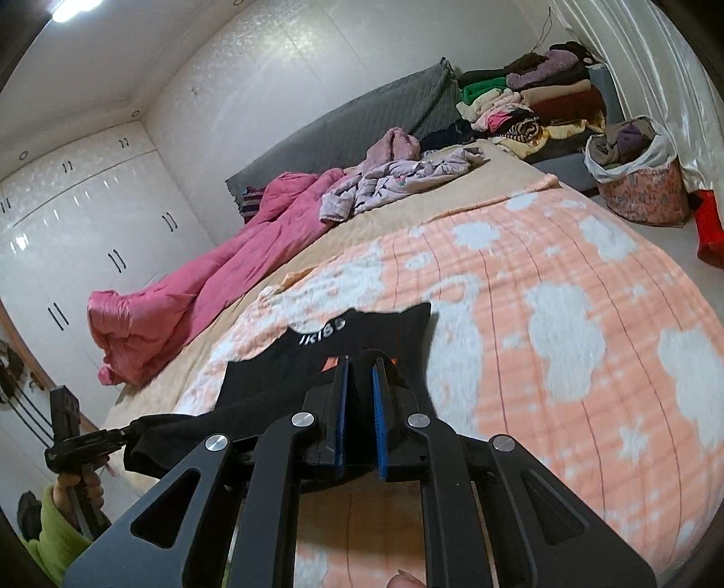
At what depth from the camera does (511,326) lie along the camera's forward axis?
296 mm

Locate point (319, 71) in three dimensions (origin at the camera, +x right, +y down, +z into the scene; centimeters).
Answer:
(-33.9, -186.7, 171.4)

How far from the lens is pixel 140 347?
0.801 metres

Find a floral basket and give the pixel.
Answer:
(643,190)

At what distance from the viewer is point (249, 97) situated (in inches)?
74.45

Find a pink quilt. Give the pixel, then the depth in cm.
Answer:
(217, 281), 107.9 cm

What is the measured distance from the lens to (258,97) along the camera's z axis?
6.206ft

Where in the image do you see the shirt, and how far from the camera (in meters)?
(326,344), 0.445 meters

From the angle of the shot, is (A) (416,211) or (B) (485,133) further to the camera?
(B) (485,133)

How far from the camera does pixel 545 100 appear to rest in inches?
38.48

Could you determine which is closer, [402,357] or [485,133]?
[402,357]

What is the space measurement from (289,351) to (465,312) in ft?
1.006

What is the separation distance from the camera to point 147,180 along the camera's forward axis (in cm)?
212.6

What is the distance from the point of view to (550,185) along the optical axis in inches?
20.46

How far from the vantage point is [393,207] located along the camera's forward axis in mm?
948

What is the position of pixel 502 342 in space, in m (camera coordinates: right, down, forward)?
(0.162, 0.052, 0.285)

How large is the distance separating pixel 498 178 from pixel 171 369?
1.263m

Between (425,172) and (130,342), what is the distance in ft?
4.276

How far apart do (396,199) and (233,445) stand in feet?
3.399

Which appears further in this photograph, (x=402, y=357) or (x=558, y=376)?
(x=402, y=357)
